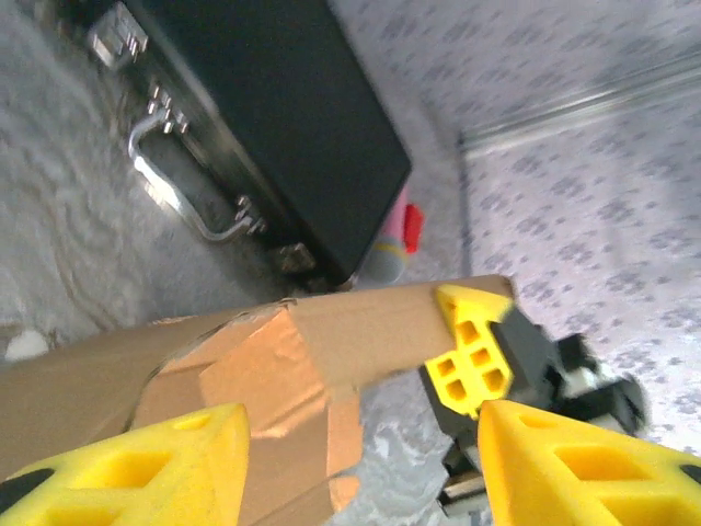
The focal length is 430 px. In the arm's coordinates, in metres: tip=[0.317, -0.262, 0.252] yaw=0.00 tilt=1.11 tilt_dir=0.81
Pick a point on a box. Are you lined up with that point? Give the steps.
Box: at (292, 358)
Where the gripper would land if lowered straight down: (8, 395)
Gap right in the picture ≈ 0.022 m
Gap up in the picture ≈ 0.016 m
Picture right, in the arm's axes = (cos(yaw), sin(yaw)) = (cos(0.00), sin(0.00)) = (1.000, 0.000)
Picture up, in the arm's axes = (-sin(yaw), cos(yaw)) = (0.000, 1.000)
Move = gap right × picture right + gap up × picture up = 0.022 × (1.000, 0.000) + 0.016 × (0.000, 1.000) = (0.022, 0.016) m
Goal = tip + move = (0.317, -0.262) + (0.022, 0.016) = (0.339, -0.246) m
Distance to move = √(0.022² + 0.016²) = 0.027 m
Lined up (within 0.02 m)? 0.027 ≥ 0.02, so no
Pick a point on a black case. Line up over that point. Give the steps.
Black case: at (290, 130)
Where the gripper would land if lowered straight down: (8, 395)
Gap right in the picture ≈ 0.129 m
Gap up in the picture ≈ 0.198 m
Picture right, in the arm's axes = (cos(yaw), sin(yaw)) = (cos(0.00), sin(0.00)) = (1.000, 0.000)
Picture up, in the arm's axes = (-sin(yaw), cos(yaw)) = (0.000, 1.000)
Move = gap right × picture right + gap up × picture up = 0.129 × (1.000, 0.000) + 0.198 × (0.000, 1.000) = (0.129, 0.198) m
Goal = tip + move = (0.317, -0.262) + (0.129, 0.198) = (0.446, -0.064) m
Distance to move = √(0.129² + 0.198²) = 0.236 m
Lined up to begin with (within 0.02 m)? 0.236 ≥ 0.02, so no
